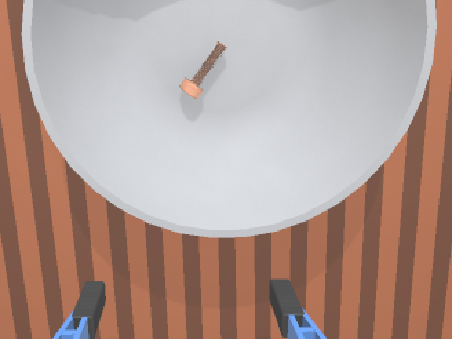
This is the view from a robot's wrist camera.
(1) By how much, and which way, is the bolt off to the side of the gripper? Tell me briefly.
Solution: Roughly 0.6 centimetres right for the bolt.
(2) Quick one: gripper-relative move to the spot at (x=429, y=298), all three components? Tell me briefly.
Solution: 12.2 centimetres right, 3.1 centimetres down and 3.6 centimetres forward.
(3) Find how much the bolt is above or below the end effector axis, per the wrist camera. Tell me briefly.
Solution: 8.1 centimetres up relative to the gripper axis.
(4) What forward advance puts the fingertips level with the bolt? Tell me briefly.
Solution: Looks like 2.5 centimetres.
